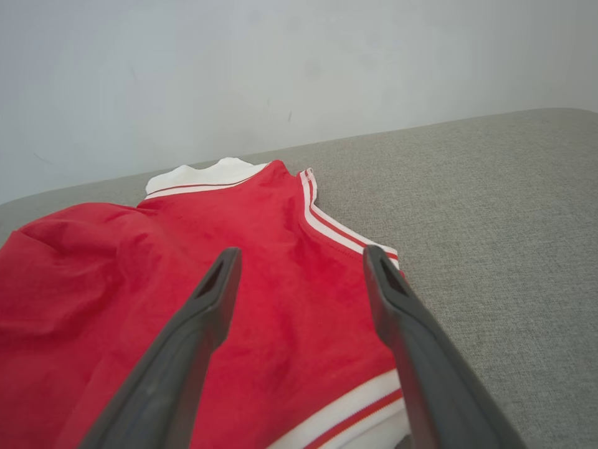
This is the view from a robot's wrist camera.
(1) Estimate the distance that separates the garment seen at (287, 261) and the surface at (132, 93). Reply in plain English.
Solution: ~20.4 inches
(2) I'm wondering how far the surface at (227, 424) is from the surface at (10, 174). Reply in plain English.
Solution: I'd say 32.7 inches.
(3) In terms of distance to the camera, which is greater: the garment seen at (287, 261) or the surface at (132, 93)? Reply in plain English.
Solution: That's the surface at (132, 93).
